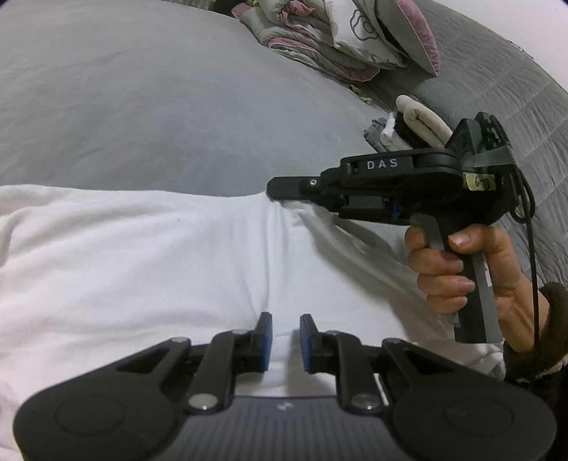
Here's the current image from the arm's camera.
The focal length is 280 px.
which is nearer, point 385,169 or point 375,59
point 385,169
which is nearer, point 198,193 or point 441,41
point 198,193
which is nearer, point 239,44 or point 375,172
point 375,172
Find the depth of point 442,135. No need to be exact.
around 468 millimetres
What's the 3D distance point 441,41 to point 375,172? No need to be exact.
around 1139 millimetres
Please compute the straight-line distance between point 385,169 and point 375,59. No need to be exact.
around 914 millimetres
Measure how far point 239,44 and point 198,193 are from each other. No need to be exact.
around 669 millimetres
